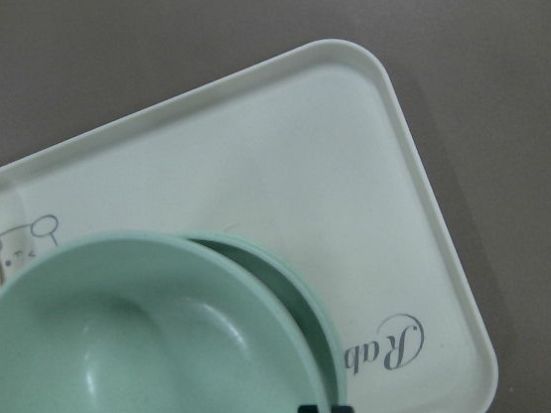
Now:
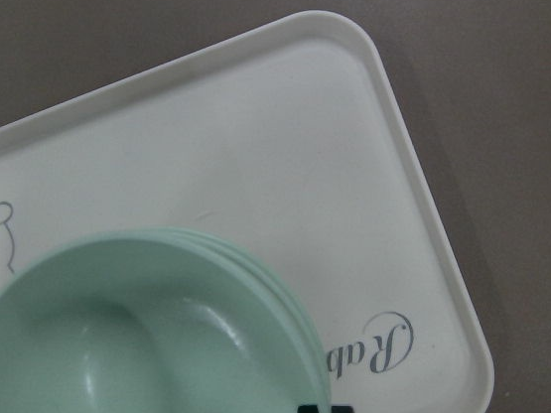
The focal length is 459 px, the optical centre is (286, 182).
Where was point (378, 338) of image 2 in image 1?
[391, 337]
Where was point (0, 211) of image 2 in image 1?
[47, 223]
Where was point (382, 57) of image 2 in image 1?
[393, 79]
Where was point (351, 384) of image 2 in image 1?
[367, 380]
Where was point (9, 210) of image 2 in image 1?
[55, 223]
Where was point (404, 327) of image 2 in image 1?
[415, 327]
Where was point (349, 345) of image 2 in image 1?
[365, 344]
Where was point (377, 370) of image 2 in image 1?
[391, 367]
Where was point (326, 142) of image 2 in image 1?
[341, 159]
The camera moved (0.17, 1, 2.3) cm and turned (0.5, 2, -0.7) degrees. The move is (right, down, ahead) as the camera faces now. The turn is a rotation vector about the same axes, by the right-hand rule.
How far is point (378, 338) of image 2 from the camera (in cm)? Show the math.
Same point in image 1: (391, 337)
Lens distortion: small
Corrected for the turn = (391, 337) rotated by (-0.5, -2, 0.7) degrees = (373, 342)
Shift in x = 373 - 378 = -5 px, too small to triangulate
Depth by eye ~ 23.1 cm
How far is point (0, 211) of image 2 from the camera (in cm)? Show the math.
Same point in image 1: (47, 223)
Lens distortion: small
Corrected for the turn = (47, 223) rotated by (-0.5, -2, 0.7) degrees = (26, 225)
Shift in x = 26 - 0 = 26 px
Pixels from centre = 26 - 286 = -260 px
Depth = (focal length * move right - pixels from centre * move ahead) / shift = (459 * 0.17 - (-260) * 2.3) / 26 = (78.03 - (-598)) / 26 = 676.03 / 26 = 26.0 cm
